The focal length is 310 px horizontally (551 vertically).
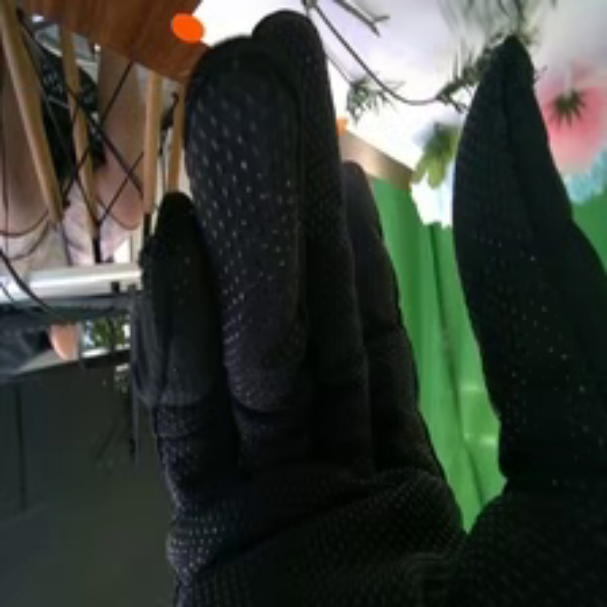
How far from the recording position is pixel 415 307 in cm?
139.8

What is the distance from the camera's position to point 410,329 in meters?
1.411

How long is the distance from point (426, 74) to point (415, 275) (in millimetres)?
1309

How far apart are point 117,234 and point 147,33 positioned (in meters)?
0.896

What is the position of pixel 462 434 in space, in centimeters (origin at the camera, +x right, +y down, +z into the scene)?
(65.1, 31.4, 127.6)

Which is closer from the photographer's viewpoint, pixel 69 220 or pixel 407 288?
pixel 69 220

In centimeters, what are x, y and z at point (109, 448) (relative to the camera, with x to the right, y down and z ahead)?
(-43.5, 18.3, 67.1)

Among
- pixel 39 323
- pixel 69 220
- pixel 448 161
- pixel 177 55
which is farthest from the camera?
pixel 69 220

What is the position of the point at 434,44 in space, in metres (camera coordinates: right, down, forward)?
(0.059, -0.066, 0.139)

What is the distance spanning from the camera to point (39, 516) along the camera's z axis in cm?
58.9

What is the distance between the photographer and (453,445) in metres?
1.295

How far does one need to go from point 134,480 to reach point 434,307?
3.838ft

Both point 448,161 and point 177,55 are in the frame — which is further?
point 448,161

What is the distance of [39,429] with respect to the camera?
0.599m

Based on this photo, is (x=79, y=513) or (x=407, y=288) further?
(x=407, y=288)

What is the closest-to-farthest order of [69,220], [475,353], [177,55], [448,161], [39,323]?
1. [177,55]
2. [448,161]
3. [39,323]
4. [69,220]
5. [475,353]

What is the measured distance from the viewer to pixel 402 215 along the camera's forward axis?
1397 mm

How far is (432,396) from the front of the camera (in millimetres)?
1348

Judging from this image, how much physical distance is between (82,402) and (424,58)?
2.476 ft

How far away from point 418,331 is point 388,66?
4.395 ft

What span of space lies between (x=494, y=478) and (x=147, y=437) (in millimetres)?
1271

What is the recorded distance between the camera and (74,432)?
63.3 centimetres

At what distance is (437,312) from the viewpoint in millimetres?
1328
